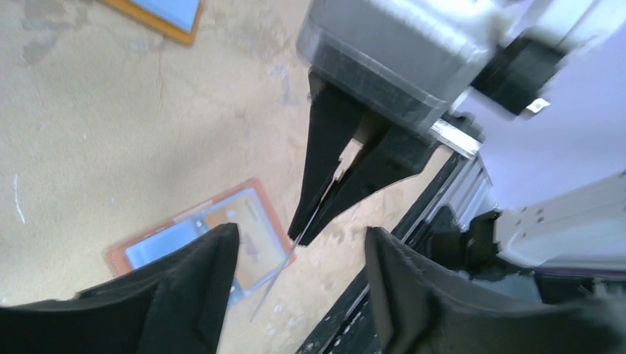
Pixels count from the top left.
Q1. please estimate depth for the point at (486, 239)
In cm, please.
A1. 43.3

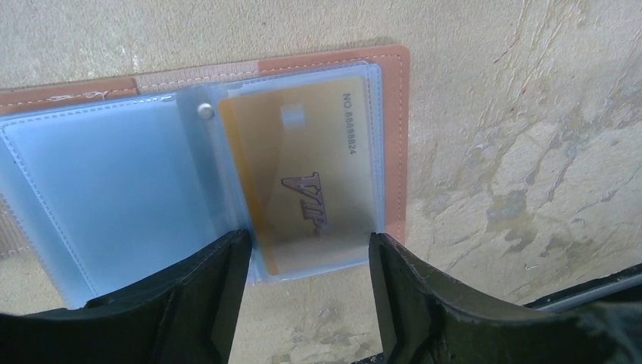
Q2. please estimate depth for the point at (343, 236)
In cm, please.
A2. 16.2

